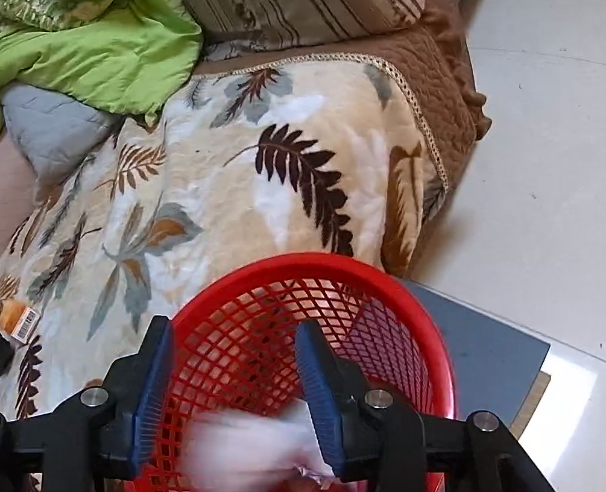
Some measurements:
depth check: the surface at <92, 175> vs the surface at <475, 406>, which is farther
surface at <92, 175>

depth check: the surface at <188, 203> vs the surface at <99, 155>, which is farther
surface at <99, 155>

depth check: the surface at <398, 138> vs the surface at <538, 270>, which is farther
surface at <538, 270>

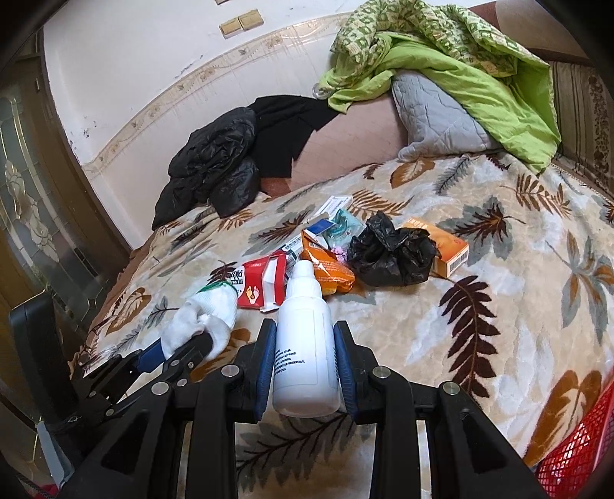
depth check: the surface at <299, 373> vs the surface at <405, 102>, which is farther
surface at <405, 102>

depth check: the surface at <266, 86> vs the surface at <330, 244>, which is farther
surface at <266, 86>

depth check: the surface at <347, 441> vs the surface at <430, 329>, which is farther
surface at <430, 329>

